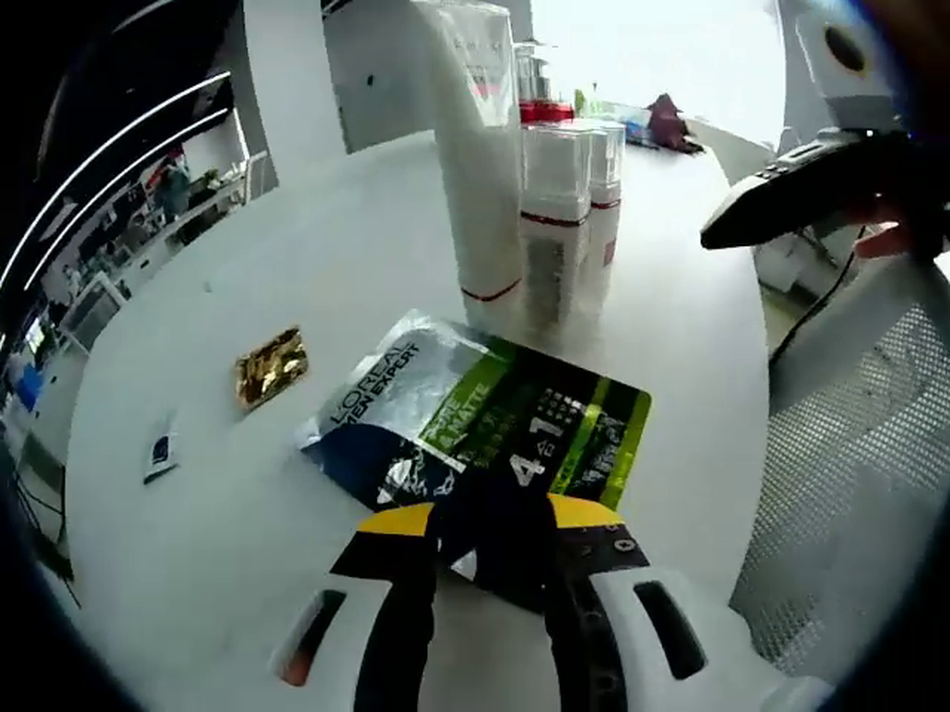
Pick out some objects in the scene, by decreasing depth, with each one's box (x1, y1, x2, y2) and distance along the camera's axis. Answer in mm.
gold foil packet: [236, 326, 309, 411]; 188 mm
white plastic tube: [414, 0, 521, 304]; 98 mm

